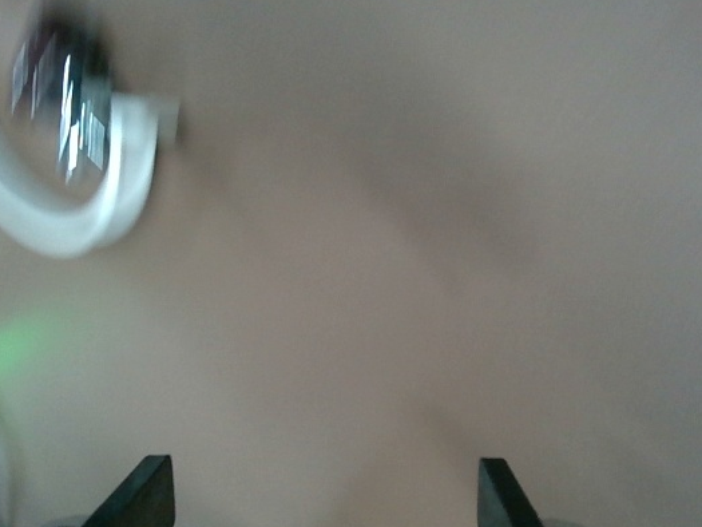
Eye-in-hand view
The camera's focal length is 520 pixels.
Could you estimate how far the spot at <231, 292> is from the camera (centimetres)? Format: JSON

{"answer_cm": 30.7}

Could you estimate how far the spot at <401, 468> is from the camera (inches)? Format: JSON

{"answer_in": 11.5}

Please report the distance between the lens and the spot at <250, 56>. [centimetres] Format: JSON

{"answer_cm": 24.9}

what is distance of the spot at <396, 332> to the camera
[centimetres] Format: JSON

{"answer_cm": 26.3}

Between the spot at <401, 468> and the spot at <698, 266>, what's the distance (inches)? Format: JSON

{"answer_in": 7.3}

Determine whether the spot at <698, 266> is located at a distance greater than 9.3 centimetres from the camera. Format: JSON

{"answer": true}

